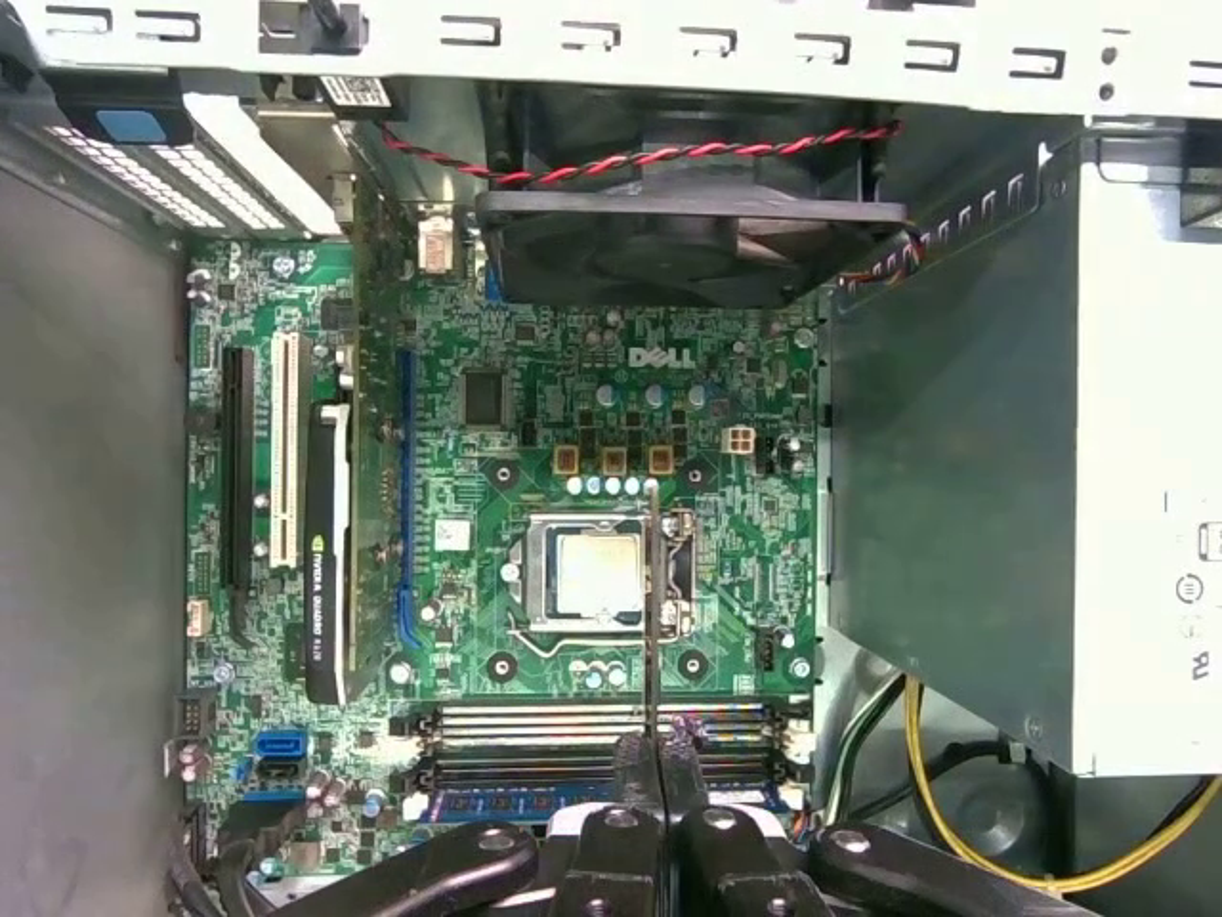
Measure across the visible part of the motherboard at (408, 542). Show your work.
Real size ≈ 24.1 cm
Edge pixels: (189, 532), (812, 562)
Size in the image = sqrt((812 - 189)^2 + (562 - 532)^2) = 624 px
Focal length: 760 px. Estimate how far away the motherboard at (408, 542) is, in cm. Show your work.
Depth = focal length * real size / size in the image = 760 * 24.1 / 624 = 29.4 cm
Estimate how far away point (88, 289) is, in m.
0.230
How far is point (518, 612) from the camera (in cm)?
29.4
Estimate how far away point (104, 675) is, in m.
0.239
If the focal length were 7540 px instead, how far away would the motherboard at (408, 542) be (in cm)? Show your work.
Depth = focal length * real size / size in the image = 7540 * 24.1 / 624 = 291.2 cm
